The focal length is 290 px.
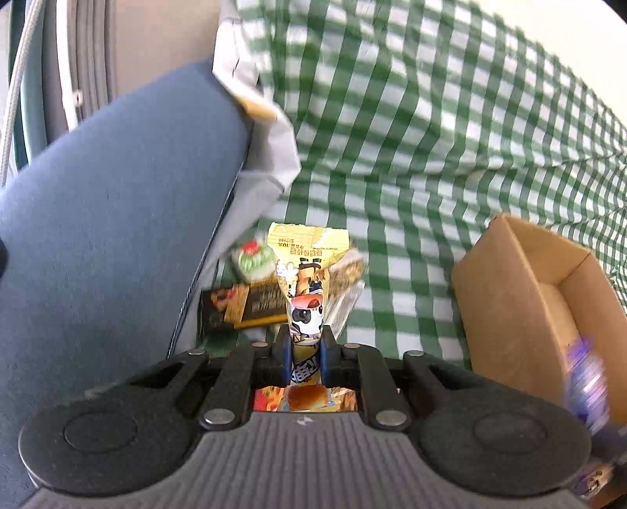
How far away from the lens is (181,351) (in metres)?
0.244

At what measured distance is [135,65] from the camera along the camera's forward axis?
0.551 m

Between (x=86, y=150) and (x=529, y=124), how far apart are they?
72.6cm

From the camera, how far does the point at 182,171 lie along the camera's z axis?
0.750ft

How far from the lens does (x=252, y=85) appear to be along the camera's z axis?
36.1cm

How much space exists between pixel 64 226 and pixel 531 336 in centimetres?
39.1

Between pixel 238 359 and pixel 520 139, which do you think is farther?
pixel 520 139

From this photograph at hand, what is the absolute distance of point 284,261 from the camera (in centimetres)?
13.2

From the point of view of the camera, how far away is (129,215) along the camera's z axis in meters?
0.167

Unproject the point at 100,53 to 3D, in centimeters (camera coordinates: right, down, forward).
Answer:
(-52.9, -53.6, 45.4)

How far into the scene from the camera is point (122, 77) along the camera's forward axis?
1.871ft

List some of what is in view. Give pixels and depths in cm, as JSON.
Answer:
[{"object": "open cardboard box", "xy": [521, 298], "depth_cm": 24.6}, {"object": "yellow snack packet", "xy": [308, 274], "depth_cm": 13.0}, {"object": "green-white round pack", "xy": [253, 260], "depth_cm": 30.6}, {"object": "blue cushion", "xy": [118, 235], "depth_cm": 15.4}, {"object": "checked cloth", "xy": [431, 137], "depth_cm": 44.7}, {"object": "dark bar", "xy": [243, 305], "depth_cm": 26.2}]

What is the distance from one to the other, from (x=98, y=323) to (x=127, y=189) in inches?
3.89

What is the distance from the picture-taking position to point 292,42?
354 millimetres

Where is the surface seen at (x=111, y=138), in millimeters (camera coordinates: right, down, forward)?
(-167, -106, 191)

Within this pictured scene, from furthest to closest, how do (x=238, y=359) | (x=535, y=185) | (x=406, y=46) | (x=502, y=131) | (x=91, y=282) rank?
(x=535, y=185) > (x=502, y=131) > (x=406, y=46) > (x=91, y=282) > (x=238, y=359)

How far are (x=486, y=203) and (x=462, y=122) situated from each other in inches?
7.15
